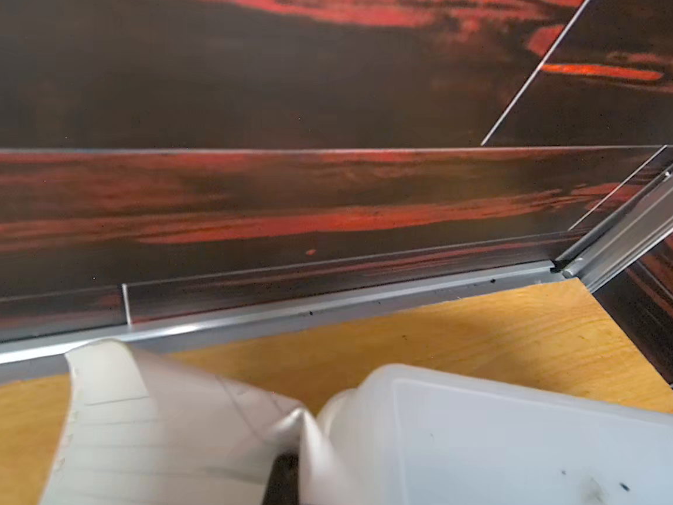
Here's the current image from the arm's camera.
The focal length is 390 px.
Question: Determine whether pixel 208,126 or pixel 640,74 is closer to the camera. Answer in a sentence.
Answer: Pixel 208,126 is closer to the camera.

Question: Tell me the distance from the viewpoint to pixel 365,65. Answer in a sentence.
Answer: The depth is 19cm.

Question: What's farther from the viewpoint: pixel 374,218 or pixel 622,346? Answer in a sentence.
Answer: I'd go with pixel 622,346.

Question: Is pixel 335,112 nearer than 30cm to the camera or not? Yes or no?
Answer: Yes.

